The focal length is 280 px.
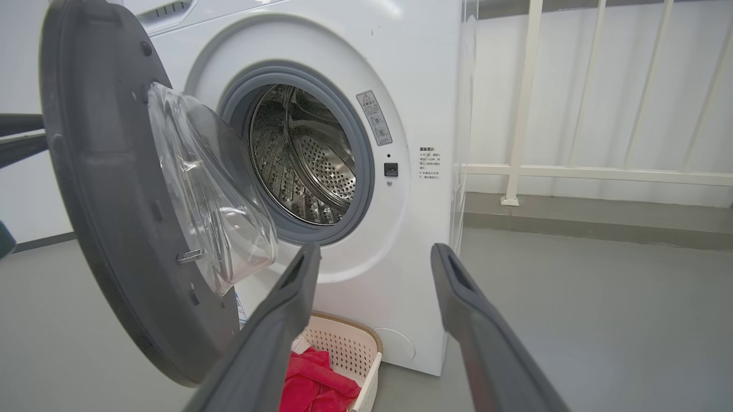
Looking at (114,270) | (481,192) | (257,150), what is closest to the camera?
(114,270)

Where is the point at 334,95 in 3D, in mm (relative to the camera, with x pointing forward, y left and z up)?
(418, 43, 162)

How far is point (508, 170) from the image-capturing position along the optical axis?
1071 millimetres

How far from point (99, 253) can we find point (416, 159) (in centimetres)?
34.4

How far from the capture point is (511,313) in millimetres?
721

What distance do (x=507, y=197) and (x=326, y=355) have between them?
0.91m

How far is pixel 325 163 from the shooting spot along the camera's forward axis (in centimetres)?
82.3

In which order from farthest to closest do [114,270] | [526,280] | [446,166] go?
[526,280]
[446,166]
[114,270]

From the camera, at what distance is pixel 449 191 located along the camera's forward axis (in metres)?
0.40

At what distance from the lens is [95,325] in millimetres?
812

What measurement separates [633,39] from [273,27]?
3.760ft

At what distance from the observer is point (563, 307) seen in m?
0.72

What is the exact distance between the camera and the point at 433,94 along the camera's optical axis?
0.36 metres

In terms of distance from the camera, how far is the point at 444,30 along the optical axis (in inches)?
12.79

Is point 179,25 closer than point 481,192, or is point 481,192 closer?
point 179,25

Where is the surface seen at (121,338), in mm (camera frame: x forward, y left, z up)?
(755, 673, -376)

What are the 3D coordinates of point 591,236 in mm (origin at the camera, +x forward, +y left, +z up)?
(988, -824, -119)

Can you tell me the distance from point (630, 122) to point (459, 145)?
985mm

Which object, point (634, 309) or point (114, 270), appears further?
point (634, 309)

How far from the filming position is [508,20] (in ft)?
3.10

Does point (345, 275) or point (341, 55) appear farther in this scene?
point (345, 275)

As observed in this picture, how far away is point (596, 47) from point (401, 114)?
97.5 cm

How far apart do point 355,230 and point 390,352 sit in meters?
0.28
